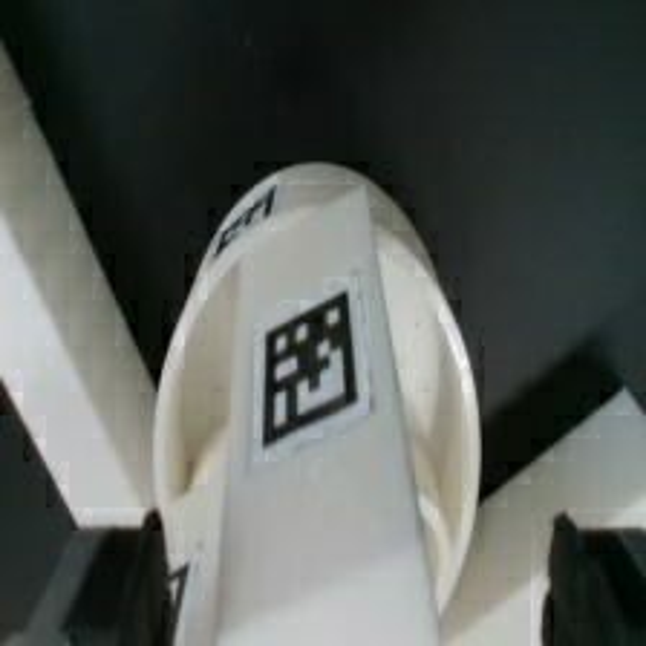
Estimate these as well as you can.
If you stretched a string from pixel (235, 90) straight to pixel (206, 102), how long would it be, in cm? 1.0
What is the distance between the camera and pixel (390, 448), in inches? 3.0
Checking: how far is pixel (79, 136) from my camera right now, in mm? 151
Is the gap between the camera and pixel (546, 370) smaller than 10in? yes
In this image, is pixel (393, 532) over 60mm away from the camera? yes
